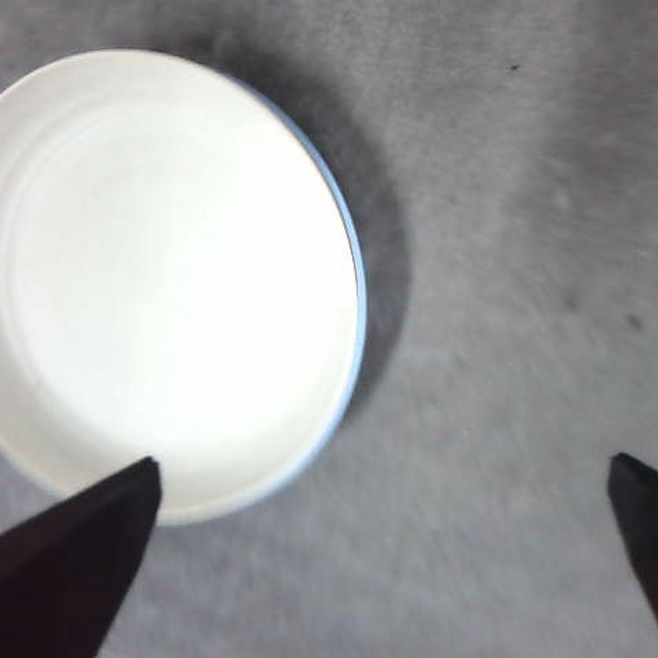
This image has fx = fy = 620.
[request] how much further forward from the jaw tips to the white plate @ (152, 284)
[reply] 17.5 cm.
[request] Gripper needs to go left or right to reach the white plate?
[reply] Left.
